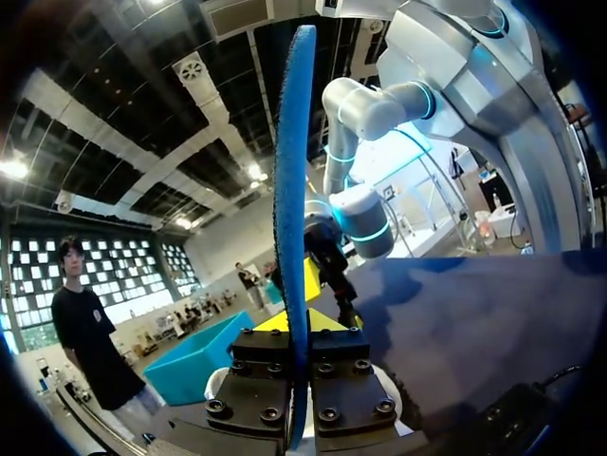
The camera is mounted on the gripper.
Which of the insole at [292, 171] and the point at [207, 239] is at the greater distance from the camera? The point at [207, 239]
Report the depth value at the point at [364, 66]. 14.9 feet
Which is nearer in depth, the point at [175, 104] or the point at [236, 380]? The point at [236, 380]
